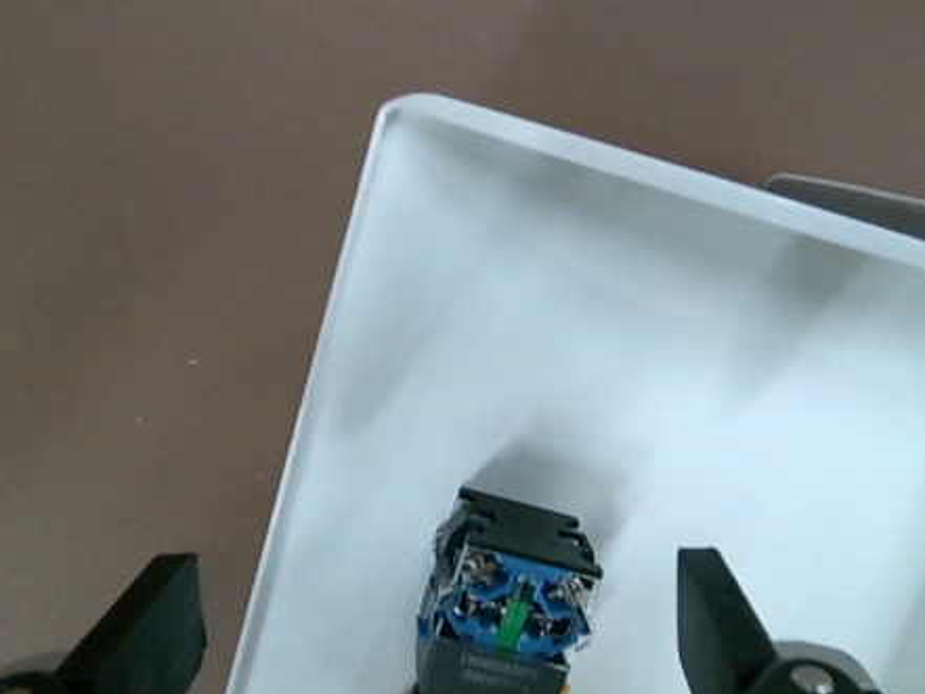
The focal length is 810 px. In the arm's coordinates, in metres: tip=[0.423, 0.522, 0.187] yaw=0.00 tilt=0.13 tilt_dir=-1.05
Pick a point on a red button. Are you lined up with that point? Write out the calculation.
Red button: pixel (504, 630)
Where the gripper would land: (436, 482)
Gap right in the picture: about 0.013 m
Gap up in the picture: about -0.014 m
Picture right, in the arm's axes = (cos(yaw), sin(yaw)) = (cos(0.00), sin(0.00)) = (1.000, 0.000)
Picture up, in the arm's axes = (-sin(yaw), cos(yaw)) = (0.000, 1.000)
Move = gap right * picture right + gap up * picture up = 0.013 * (1.000, 0.000) + (-0.014) * (0.000, 1.000) = (0.013, -0.014) m
New position = tip + move = (0.423, 0.522) + (0.013, -0.014) = (0.436, 0.508) m
Distance to move = sqrt(0.013^2 + (-0.014)^2) = 0.019 m
Lined up (within 0.02 m)? 0.019 < 0.02, so yes
